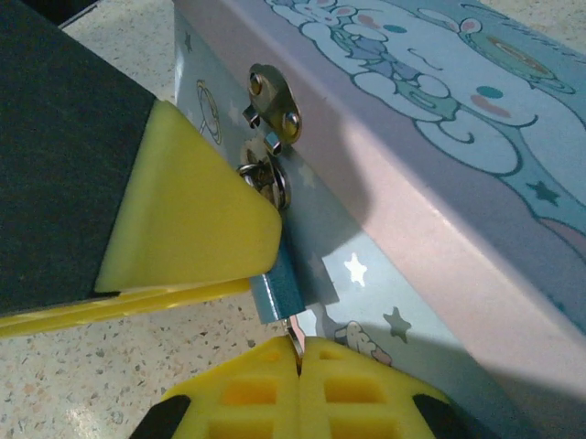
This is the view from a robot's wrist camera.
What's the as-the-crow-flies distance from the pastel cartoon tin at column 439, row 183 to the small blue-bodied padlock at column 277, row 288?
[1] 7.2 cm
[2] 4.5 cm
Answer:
2
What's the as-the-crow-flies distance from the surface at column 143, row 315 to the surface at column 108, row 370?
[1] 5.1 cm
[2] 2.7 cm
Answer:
2
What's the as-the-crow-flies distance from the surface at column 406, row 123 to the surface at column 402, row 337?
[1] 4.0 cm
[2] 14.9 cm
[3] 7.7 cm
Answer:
1
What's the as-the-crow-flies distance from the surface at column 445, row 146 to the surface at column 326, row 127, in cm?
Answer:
2.1 cm.
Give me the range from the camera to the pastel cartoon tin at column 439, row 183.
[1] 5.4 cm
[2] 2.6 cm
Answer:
1
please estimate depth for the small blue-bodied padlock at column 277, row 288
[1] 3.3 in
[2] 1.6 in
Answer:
1
